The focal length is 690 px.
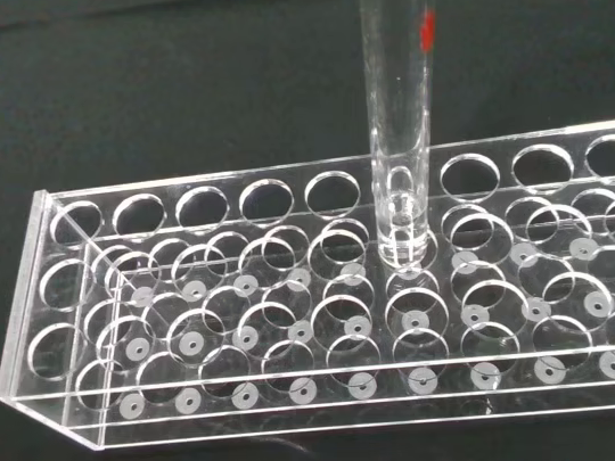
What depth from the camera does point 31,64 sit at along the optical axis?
0.413 m

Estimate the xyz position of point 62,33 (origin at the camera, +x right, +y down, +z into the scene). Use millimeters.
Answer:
(-148, -119, 421)

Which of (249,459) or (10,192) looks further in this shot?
(10,192)

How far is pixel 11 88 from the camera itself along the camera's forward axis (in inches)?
15.95

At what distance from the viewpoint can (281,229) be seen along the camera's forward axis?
269 millimetres

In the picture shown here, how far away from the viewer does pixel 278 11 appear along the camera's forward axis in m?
0.397

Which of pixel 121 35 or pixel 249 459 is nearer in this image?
pixel 249 459

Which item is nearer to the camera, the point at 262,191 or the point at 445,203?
the point at 445,203

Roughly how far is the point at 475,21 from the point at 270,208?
5.92 inches

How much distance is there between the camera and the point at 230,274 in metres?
0.303

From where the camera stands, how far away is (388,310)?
281 millimetres

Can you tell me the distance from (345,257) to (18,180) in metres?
0.189

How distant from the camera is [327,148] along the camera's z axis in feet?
1.130

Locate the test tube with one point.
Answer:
(396, 110)

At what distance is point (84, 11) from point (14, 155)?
0.352 feet

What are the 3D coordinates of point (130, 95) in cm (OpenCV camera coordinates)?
(-9.8, -7.6, 38.6)

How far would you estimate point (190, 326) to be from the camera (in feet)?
0.972

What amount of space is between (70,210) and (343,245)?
0.365ft
